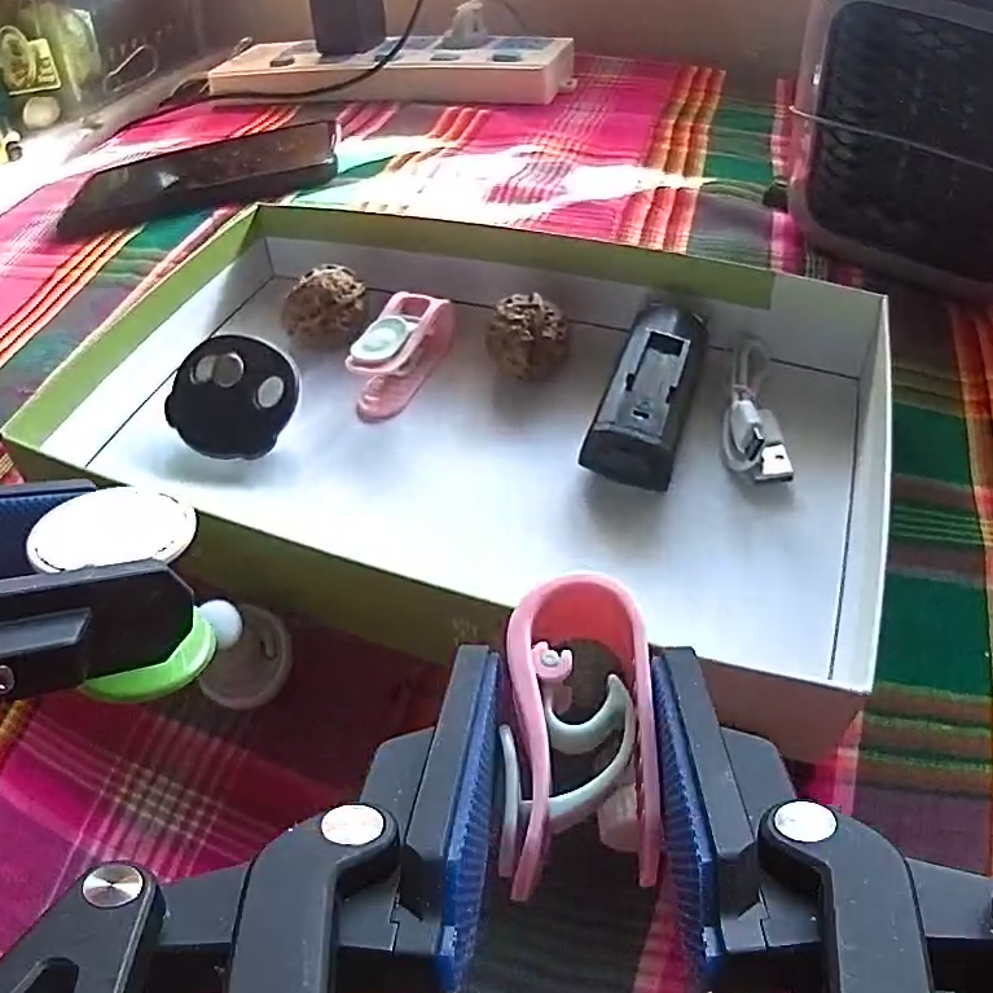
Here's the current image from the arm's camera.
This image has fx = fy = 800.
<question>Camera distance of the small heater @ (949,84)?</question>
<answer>Approximately 242 millimeters.</answer>
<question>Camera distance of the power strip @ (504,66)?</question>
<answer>Approximately 437 millimeters.</answer>
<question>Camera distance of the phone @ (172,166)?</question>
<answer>Approximately 386 millimeters.</answer>
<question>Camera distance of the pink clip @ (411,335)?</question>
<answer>Approximately 247 millimeters.</answer>
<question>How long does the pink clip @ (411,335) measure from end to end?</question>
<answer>Approximately 44 millimeters.</answer>
